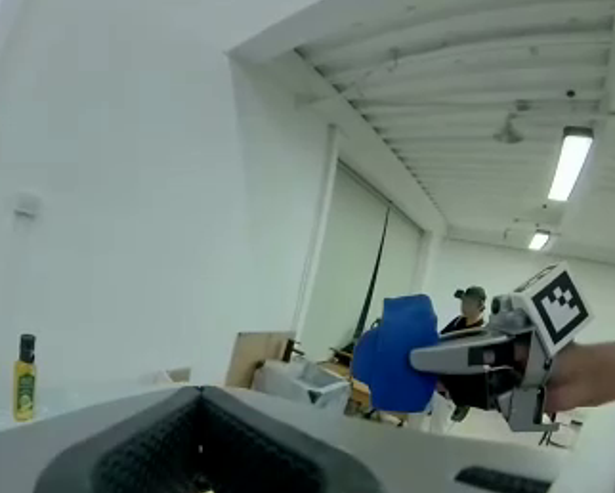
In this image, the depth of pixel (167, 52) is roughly 1.17 metres.
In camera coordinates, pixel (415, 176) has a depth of 3.92 metres.
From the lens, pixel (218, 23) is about 1.41 metres away.
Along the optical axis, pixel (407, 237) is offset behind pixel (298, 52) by 3.05 metres.
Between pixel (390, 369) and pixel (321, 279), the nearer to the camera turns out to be pixel (390, 369).
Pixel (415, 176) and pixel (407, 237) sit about 1.26 metres from each other.
